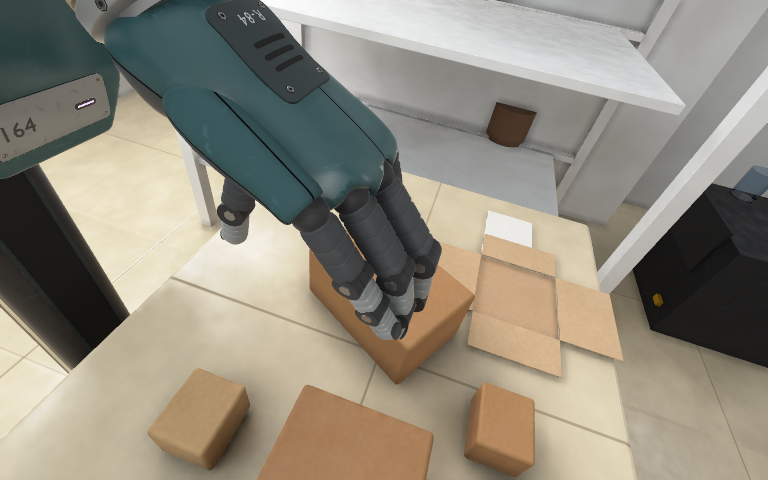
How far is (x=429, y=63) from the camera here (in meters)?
1.873

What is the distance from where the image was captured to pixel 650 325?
1621mm

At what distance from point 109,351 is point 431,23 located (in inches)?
45.95

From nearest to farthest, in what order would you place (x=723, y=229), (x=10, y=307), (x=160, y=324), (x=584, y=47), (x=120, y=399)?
(x=120, y=399) → (x=160, y=324) → (x=10, y=307) → (x=584, y=47) → (x=723, y=229)

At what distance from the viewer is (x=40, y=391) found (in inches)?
43.21

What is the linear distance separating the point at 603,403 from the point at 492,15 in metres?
1.395

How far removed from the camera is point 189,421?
33.7cm

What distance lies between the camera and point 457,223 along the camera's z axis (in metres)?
0.692

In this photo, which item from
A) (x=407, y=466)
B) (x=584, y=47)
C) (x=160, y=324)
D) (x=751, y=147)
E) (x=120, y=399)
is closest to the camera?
(x=407, y=466)

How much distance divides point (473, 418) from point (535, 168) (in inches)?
65.20

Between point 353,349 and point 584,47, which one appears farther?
point 584,47

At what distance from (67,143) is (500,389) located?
587 mm

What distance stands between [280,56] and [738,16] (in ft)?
6.910

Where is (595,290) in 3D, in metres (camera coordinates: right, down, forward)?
(0.357, 0.085, 0.600)

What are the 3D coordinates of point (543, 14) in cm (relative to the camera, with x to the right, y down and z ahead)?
(68.7, -97.1, 153.1)

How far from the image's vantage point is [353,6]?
1.137m

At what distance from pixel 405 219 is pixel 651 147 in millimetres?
2177

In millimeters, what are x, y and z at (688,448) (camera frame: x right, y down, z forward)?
(1067, 730, 1246)

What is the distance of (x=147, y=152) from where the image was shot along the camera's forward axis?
2066 millimetres

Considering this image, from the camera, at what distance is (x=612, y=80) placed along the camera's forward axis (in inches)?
36.43

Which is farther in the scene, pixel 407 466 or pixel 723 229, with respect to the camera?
pixel 723 229

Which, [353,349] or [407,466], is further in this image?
[353,349]

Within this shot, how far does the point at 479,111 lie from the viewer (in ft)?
6.399
